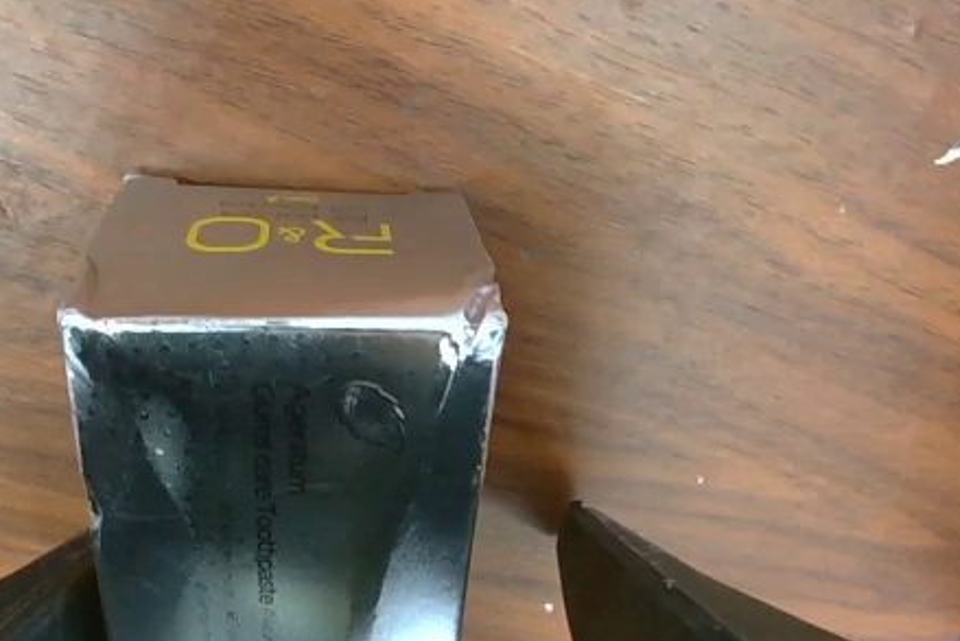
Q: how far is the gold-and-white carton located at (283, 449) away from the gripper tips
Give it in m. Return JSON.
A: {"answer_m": 0.061}
